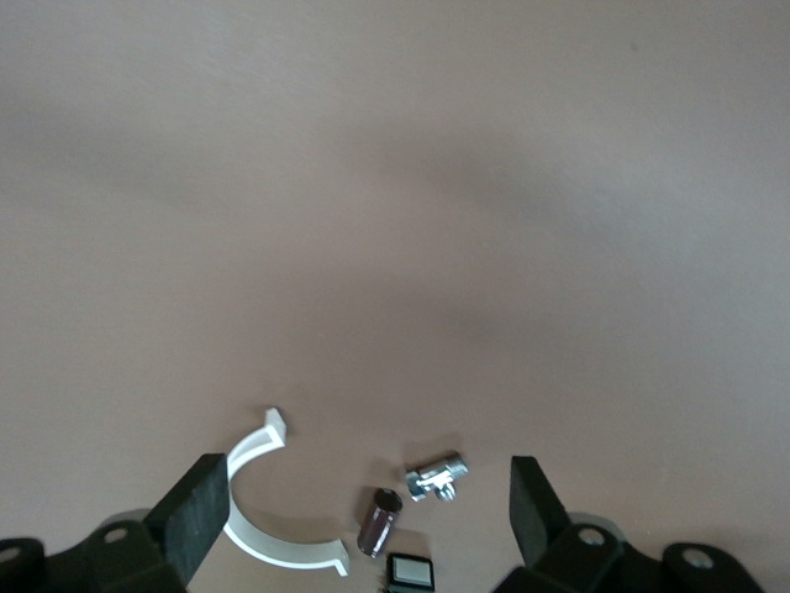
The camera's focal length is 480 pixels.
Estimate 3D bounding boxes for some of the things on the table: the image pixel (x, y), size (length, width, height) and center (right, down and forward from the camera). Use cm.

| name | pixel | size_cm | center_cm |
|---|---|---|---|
| silver metal fitting | [438, 476] | [5.8, 3.9, 2.0] | [4.3, 17.6, 45.9] |
| dark brown cylinder | [386, 505] | [6.2, 2.6, 2.8] | [-1.8, 22.0, 46.9] |

